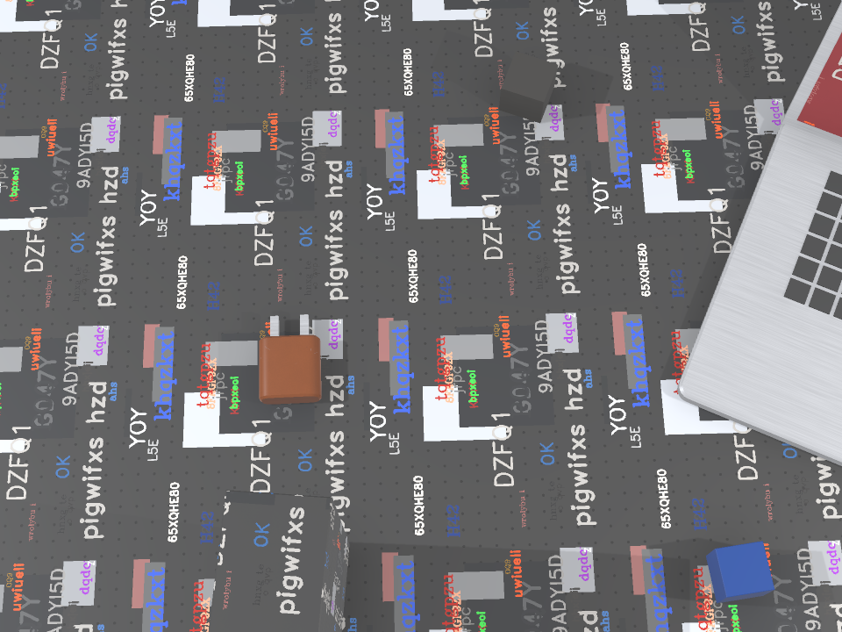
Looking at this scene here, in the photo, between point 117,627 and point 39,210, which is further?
point 39,210

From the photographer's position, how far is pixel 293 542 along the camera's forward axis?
750 millimetres

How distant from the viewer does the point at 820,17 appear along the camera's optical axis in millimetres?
1054

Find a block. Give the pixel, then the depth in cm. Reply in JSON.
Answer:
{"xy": [739, 571], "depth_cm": 87.7}

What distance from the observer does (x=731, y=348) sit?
3.119 feet

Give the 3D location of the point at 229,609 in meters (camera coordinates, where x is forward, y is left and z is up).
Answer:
(0.738, 0.108, -0.165)

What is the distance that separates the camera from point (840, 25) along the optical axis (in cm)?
91.4

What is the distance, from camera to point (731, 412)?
935 mm

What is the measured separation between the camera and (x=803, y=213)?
98.5cm

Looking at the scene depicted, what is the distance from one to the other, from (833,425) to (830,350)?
0.056m

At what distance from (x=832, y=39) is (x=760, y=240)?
15.3 centimetres

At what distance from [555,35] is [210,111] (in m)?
0.282

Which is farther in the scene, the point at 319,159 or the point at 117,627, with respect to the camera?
the point at 319,159

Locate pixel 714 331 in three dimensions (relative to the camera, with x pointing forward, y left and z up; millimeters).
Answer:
(955, -214, -11)

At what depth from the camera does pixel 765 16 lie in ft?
3.461

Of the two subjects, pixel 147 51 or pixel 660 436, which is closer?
pixel 660 436

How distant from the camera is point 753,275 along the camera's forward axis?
96.9 centimetres

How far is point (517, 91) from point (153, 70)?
0.292 m
